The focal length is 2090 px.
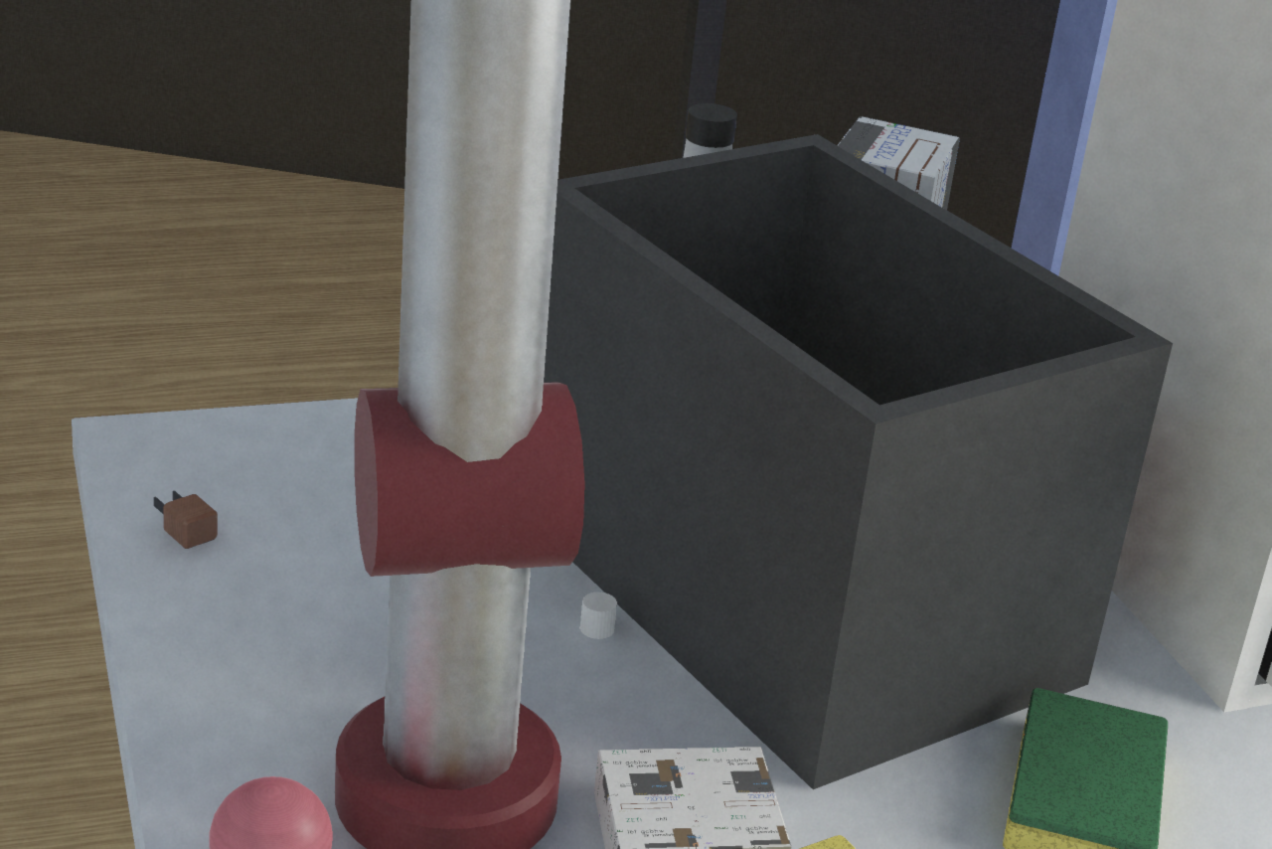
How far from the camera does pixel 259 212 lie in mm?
3752

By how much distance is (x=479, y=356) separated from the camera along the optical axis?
89.0cm

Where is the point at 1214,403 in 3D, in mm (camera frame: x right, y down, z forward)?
(322, -12, 1158)

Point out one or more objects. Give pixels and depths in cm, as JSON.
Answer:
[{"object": "sponge", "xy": [1087, 776], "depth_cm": 107.4}]

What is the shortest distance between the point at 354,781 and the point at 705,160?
1.438 feet

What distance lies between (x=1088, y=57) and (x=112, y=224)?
204.0 cm

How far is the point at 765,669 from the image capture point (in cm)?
109.8

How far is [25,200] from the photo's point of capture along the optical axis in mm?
3705

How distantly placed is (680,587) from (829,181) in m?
0.280

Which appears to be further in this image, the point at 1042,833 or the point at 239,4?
the point at 239,4

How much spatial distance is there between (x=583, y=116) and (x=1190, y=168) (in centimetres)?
268.2

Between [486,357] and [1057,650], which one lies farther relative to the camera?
[1057,650]

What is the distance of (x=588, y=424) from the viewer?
119.8 cm

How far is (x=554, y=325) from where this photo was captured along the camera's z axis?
1207 millimetres

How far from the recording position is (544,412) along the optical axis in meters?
0.932

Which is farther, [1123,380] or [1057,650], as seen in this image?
[1057,650]

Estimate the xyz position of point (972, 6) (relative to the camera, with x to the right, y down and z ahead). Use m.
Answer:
(0.577, -0.717, 3.579)

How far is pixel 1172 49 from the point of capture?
45.90 inches
